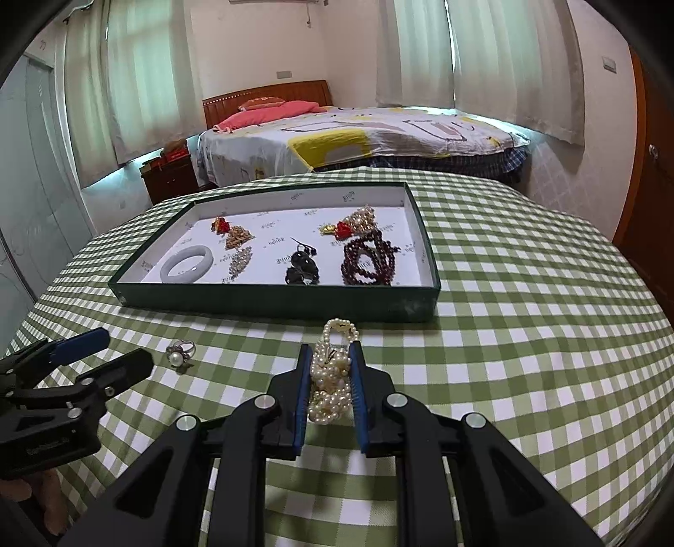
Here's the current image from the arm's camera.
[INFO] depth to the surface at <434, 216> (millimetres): 303
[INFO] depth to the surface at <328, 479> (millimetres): 107
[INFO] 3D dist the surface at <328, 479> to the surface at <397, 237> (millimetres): 233
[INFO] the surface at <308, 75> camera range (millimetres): 2091
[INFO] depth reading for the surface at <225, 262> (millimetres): 268
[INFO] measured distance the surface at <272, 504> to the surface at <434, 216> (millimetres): 335
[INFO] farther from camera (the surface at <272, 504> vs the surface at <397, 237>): surface at <397, 237>
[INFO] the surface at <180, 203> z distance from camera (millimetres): 476
